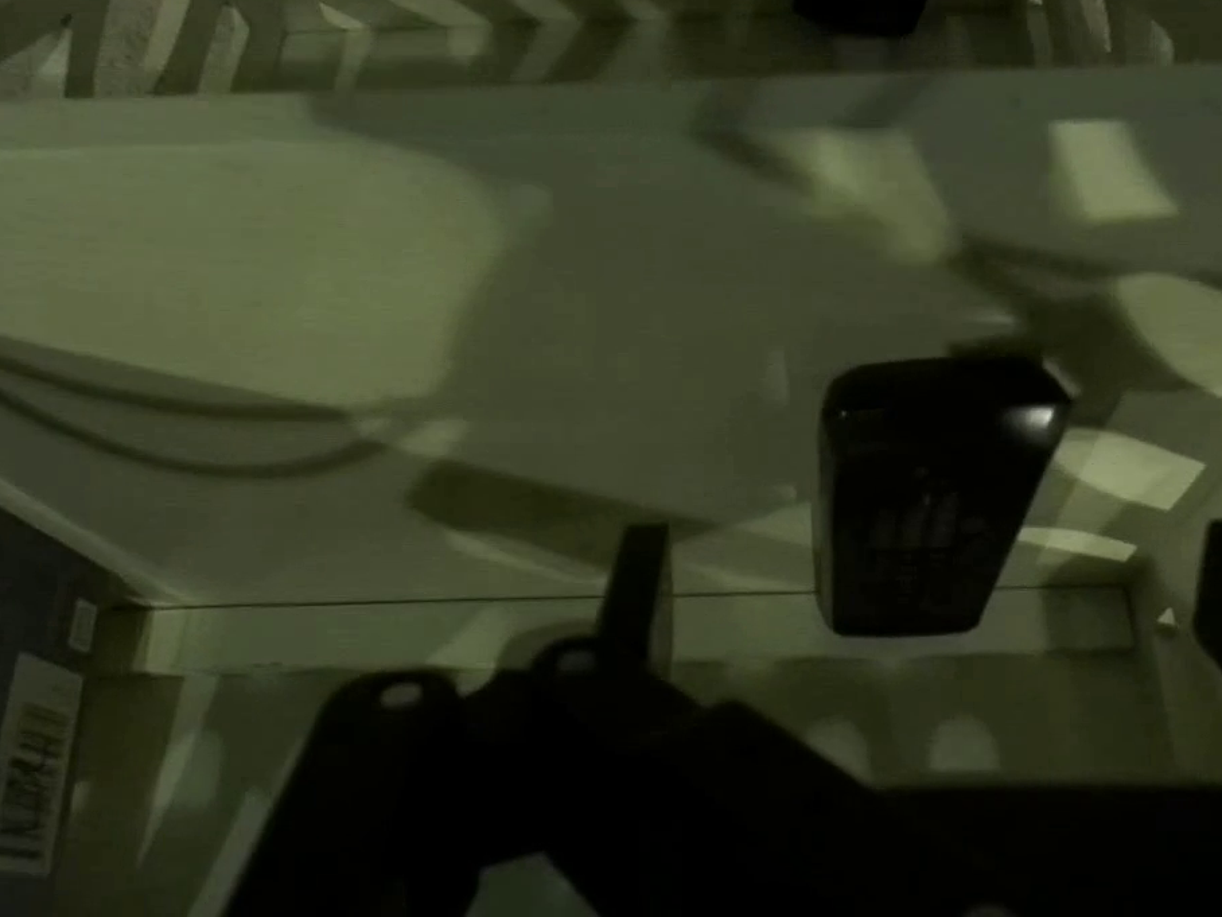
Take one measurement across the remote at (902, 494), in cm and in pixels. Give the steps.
Real size ≈ 5.1 cm
Edge pixels: (817, 491), (1032, 499)
Size in the image = √((1032 - 817)² + (499 - 491)²) = 215 px
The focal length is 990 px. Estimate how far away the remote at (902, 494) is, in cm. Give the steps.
Distance = focal length × real size / size in the image = 990 × 5.1 / 215 = 23.5 cm
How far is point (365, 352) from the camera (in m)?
0.21
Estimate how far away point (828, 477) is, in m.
0.23
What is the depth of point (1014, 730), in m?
0.34
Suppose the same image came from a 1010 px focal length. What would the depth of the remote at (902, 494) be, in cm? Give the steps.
Distance = focal length × real size / size in the image = 1010 × 5.1 / 215 = 24.0 cm
